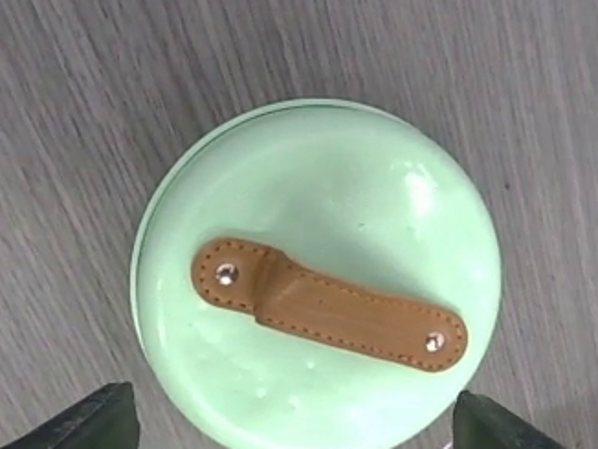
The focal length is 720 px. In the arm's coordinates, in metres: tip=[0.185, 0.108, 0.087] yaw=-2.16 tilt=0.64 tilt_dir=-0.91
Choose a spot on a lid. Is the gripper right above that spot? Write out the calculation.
Lid: pixel (329, 182)
Going straight down, the gripper lands at: (253, 335)
Offset right in the image: about 0.020 m
Offset up in the image: about 0.041 m
Image right, in the arm's axes = (cos(yaw), sin(yaw)) = (cos(-2.16), sin(-2.16)) = (-0.556, -0.831)
Image up, in the arm's axes = (-sin(yaw), cos(yaw)) = (0.831, -0.556)
Move = offset right * image right + offset up * image up = 0.020 * (-0.556, -0.831) + 0.041 * (0.831, -0.556) = (0.023, -0.039) m
New position = tip + move = (0.185, 0.108) + (0.023, -0.039) = (0.208, 0.069) m
Length of the move = sqrt(0.023^2 + (-0.039)^2) = 0.045 m
Lined up (within 0.02 m)? 0.045 >= 0.02, so no
